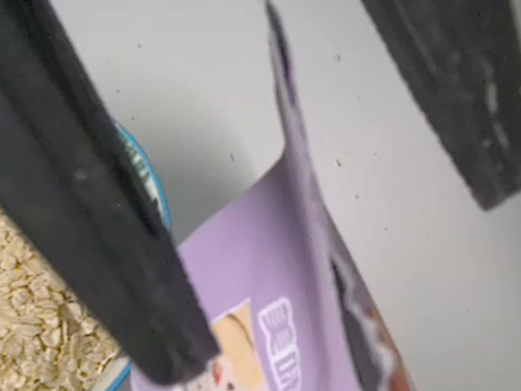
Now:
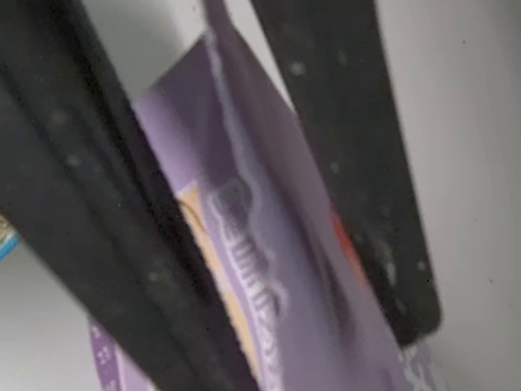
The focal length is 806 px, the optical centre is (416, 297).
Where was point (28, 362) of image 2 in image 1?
out of view
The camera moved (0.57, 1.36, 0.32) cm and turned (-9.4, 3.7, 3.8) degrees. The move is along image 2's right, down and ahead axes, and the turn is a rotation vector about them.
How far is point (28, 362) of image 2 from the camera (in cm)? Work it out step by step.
Match in image 1: out of view, so can't triangulate
Depth by eye: about 28.0 cm
